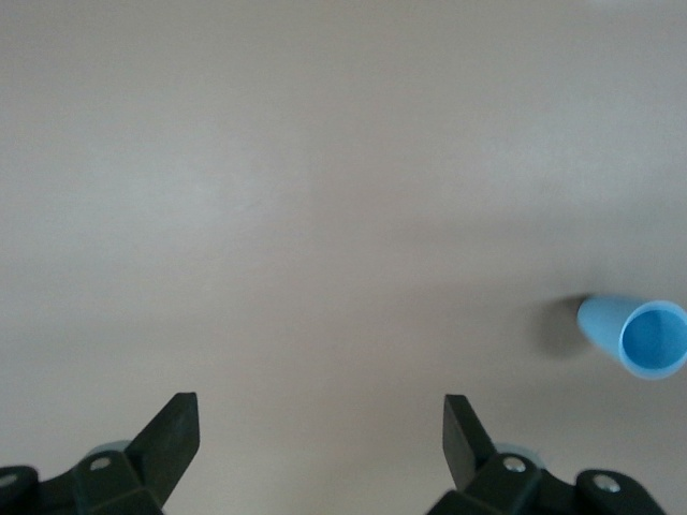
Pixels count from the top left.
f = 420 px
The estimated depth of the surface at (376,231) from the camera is 521 millimetres.
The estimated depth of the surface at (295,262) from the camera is 526 millimetres.
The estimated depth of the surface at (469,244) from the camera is 523 millimetres.
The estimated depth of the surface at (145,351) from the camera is 540 millimetres.
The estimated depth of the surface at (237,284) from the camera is 529 millimetres.
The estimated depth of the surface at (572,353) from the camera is 541 millimetres.
